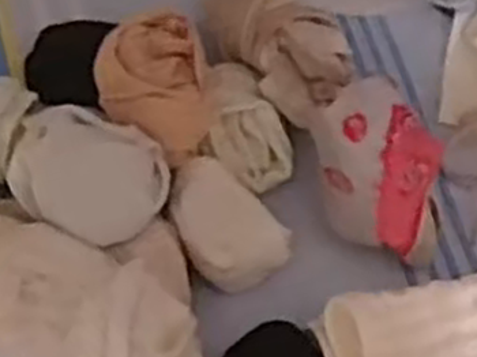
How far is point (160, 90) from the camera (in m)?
0.53
